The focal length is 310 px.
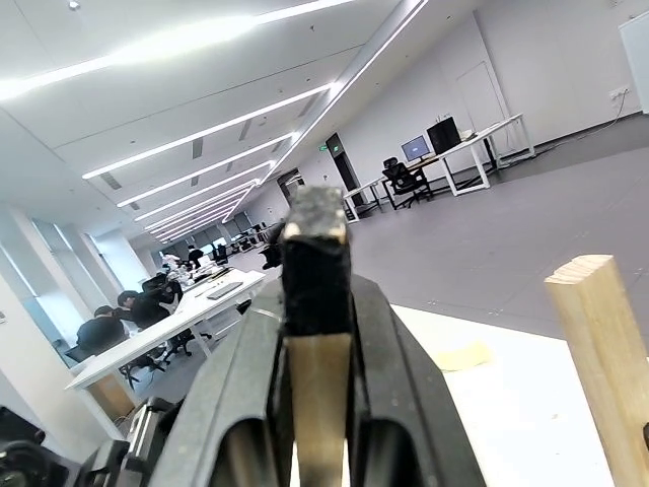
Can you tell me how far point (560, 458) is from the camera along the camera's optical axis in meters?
0.299

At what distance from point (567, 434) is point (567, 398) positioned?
0.051 meters

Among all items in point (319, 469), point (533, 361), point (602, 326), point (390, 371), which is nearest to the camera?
point (390, 371)

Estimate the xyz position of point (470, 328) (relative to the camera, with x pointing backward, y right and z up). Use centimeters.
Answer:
(-55.6, 26.5, -12.1)

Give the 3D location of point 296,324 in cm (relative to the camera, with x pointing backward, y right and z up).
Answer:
(-6.5, -0.6, -1.3)

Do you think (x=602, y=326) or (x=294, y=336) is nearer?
(x=294, y=336)

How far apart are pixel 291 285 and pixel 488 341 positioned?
0.535 metres

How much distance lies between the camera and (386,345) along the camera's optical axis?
0.065 m

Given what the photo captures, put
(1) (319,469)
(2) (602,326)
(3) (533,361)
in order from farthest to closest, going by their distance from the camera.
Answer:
(3) (533,361)
(2) (602,326)
(1) (319,469)

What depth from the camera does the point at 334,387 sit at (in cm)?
7.1

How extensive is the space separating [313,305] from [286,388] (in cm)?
2.0

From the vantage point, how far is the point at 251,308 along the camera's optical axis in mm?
76

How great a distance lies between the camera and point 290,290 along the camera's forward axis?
62 mm

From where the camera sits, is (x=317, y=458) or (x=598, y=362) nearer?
(x=317, y=458)

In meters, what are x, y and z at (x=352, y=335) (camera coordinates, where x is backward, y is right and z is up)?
(-0.067, 0.006, -0.016)

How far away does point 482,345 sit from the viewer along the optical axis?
19.63 inches

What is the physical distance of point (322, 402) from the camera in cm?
7.3

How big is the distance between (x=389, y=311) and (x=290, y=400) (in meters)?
0.031

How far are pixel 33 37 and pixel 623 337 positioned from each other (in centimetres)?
303.2

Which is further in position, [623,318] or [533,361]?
[533,361]

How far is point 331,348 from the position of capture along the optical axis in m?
0.067

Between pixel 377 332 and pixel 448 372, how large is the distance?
1.561 feet

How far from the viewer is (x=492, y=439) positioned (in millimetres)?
350
